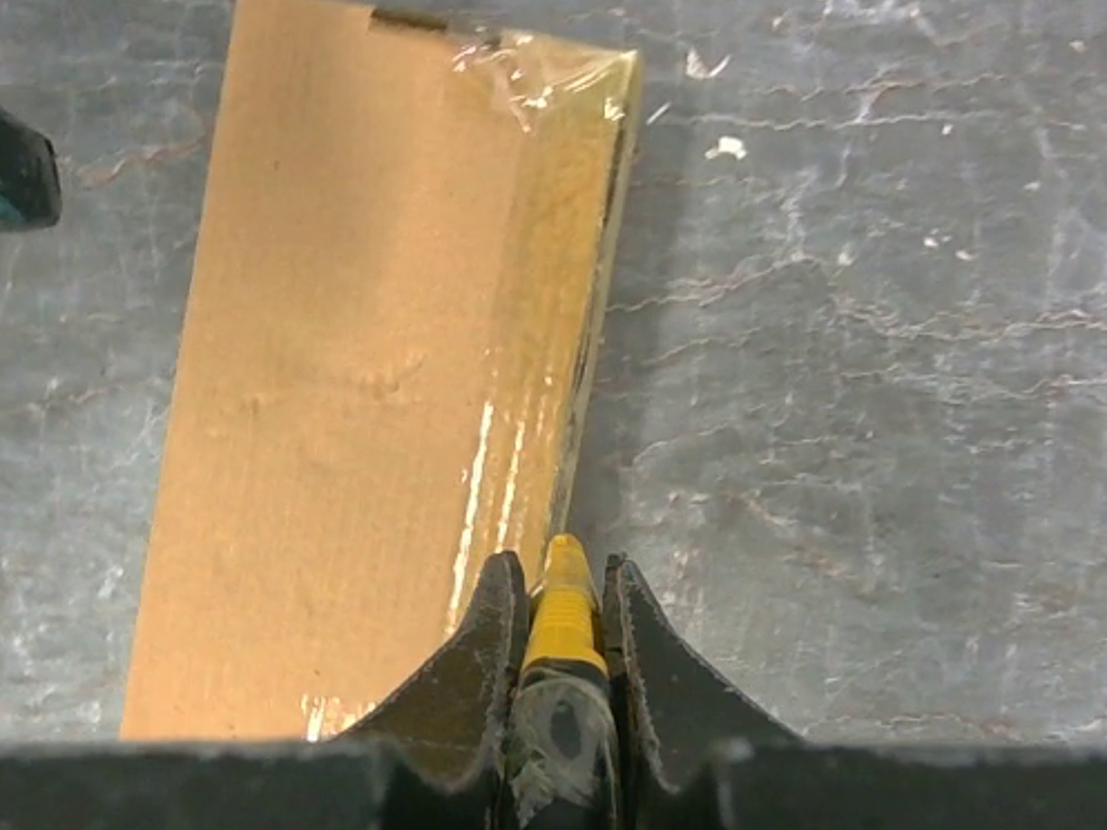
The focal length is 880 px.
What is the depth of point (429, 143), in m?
0.20
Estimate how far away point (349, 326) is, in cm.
20.0
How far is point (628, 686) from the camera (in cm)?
9.4
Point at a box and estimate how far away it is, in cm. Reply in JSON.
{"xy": [416, 188], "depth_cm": 19.8}
